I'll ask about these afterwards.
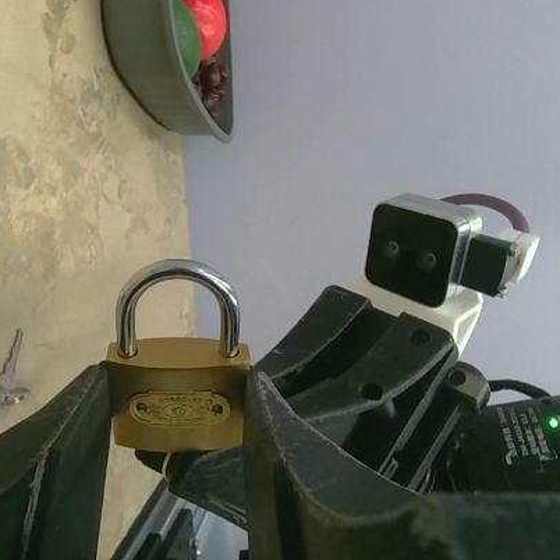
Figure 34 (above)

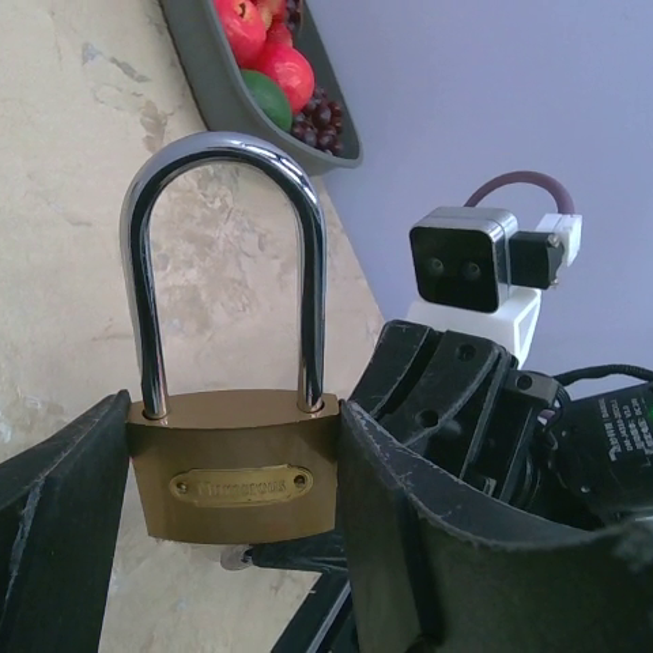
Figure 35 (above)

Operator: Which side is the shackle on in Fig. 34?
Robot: left
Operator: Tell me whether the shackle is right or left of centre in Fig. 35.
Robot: left
